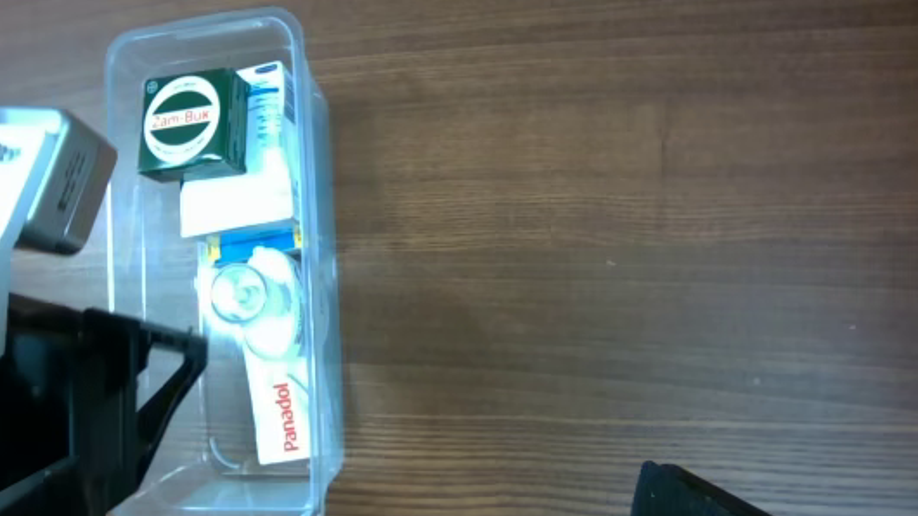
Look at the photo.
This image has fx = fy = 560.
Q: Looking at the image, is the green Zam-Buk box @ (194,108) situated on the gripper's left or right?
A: Confirmed: left.
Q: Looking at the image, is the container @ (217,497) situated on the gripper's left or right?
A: Confirmed: left.
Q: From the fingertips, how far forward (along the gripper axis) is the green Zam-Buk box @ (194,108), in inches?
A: Approximately 11.2 in.
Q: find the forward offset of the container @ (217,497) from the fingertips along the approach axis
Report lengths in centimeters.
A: Approx. 21.1 cm.
